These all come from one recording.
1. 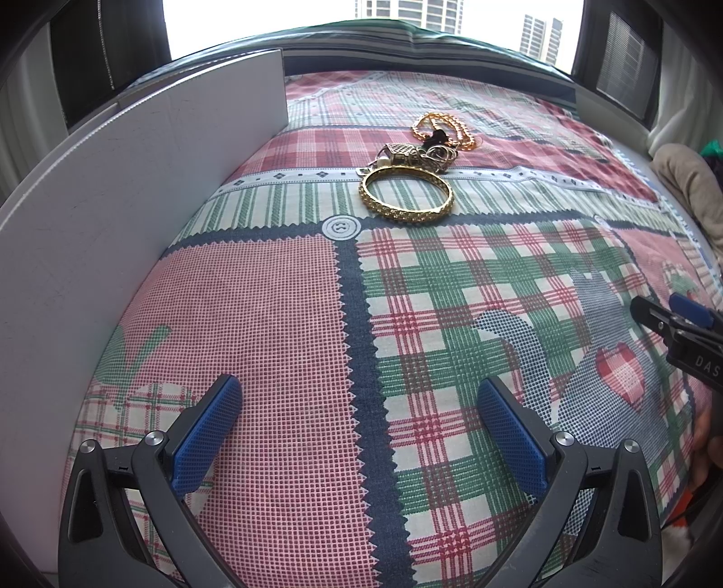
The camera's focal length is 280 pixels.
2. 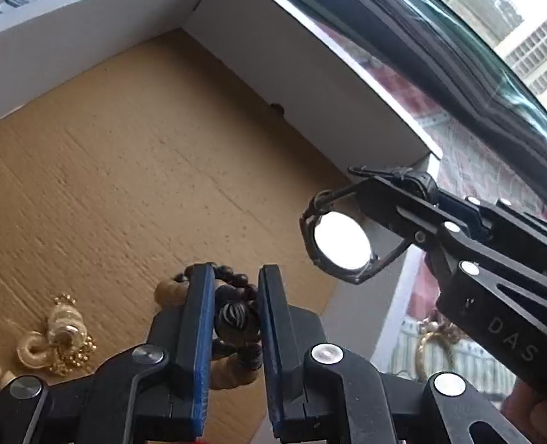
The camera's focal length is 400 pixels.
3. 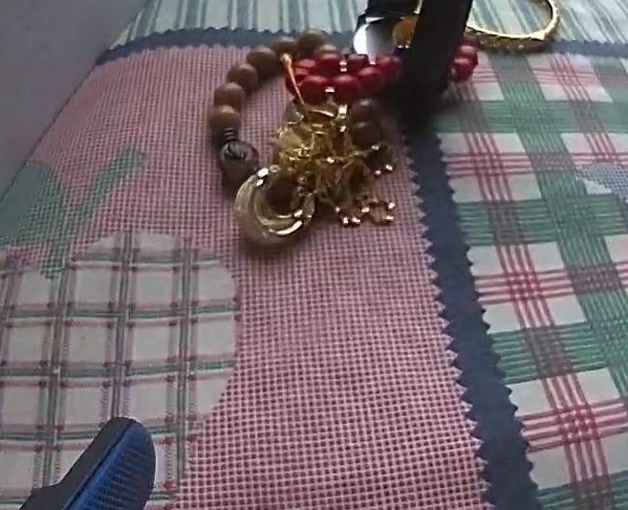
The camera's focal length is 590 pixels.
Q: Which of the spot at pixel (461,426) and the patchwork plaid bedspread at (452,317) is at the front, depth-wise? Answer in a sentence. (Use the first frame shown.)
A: The spot at pixel (461,426) is nearer.
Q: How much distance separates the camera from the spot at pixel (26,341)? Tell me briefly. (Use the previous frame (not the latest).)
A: 0.197m or so.
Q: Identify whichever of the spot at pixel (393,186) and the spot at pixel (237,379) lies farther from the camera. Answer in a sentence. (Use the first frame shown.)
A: The spot at pixel (393,186) is farther.
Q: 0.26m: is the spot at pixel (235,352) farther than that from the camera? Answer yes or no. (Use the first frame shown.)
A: No.
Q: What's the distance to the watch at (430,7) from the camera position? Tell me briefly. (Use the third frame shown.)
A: About 0.173m from the camera.
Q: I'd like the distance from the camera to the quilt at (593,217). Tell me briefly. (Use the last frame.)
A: Looks like 0.189m.
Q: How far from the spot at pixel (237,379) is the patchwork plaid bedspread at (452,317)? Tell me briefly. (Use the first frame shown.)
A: roughly 0.102m
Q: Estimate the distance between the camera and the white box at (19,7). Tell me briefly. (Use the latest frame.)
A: 0.165m from the camera.
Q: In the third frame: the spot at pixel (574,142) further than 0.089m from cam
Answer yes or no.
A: Yes.
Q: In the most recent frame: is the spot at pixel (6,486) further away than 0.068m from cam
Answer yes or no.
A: Yes.
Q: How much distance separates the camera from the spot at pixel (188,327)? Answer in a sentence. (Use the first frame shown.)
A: I'd say 0.123m.
